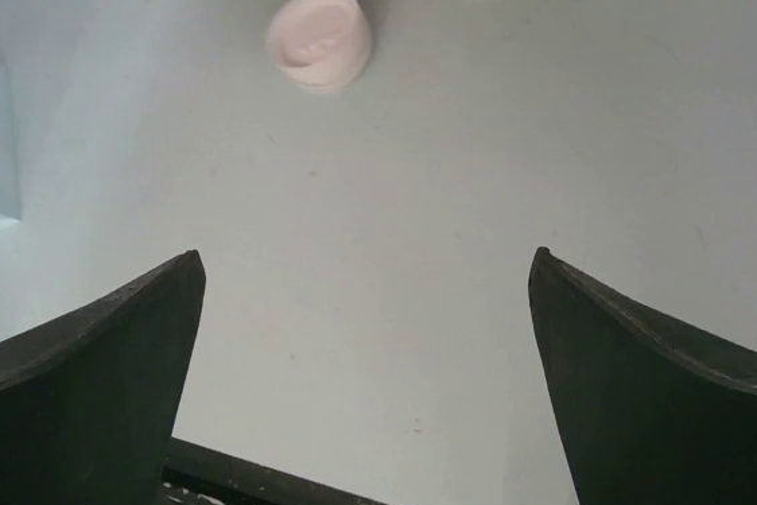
Operator: How far must the arm move sideways so the gripper is aligned with the white plastic lid @ 319,39, in cm? A rough figure will do. Don't use digits.
Robot: four centimetres to the left
Operator: What distance is the white plastic lid @ 319,39 from the camera at, in cm? A rough figure will do. Don't use digits.
Robot: fifty-three centimetres
